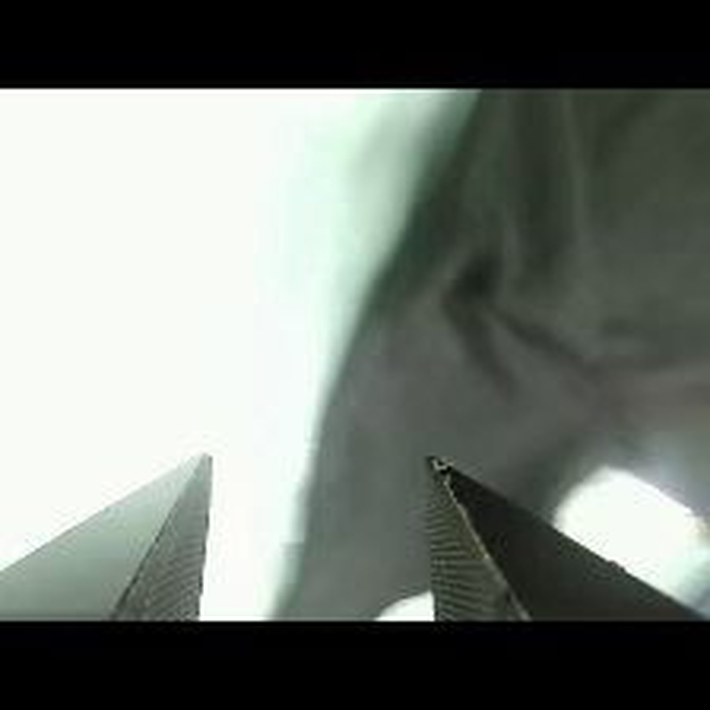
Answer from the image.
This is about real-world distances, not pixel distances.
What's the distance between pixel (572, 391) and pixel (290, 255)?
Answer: That's roughly 6.9 in.
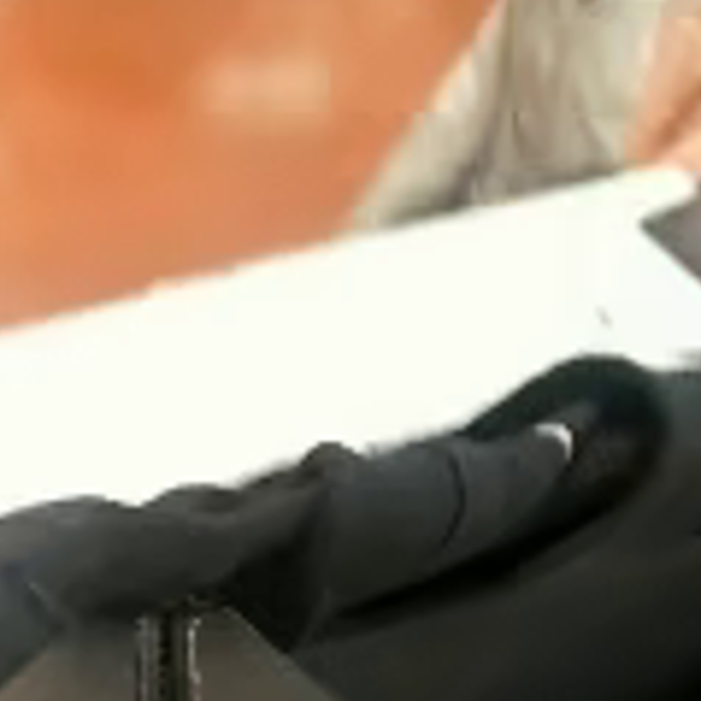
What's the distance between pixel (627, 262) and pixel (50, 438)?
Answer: That's roughly 31.7 in.
